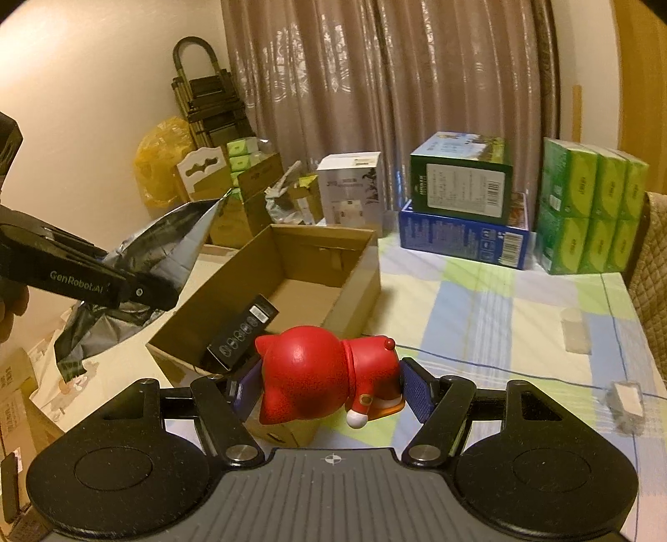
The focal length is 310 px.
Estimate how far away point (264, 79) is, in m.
1.60
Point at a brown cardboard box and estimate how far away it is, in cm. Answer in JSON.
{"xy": [244, 217], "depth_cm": 128.6}
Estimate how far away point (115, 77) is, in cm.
104.6
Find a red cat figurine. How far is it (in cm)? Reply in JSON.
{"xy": [313, 373], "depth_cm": 11.3}
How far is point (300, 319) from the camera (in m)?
0.55
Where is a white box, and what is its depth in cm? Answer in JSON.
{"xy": [350, 179], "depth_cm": 65.2}
